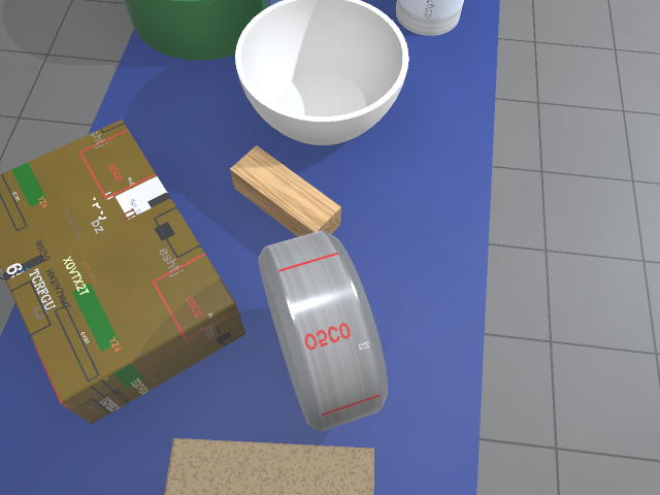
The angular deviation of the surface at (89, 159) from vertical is 90°.
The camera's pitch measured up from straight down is 28°.
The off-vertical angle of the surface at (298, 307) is 83°.
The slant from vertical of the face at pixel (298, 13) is 10°.
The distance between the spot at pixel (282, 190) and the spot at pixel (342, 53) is 113 millimeters.
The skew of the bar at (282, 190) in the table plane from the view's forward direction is 51°.
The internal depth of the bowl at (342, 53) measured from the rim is 44 millimeters.
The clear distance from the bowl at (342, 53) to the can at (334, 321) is 70 millimeters.
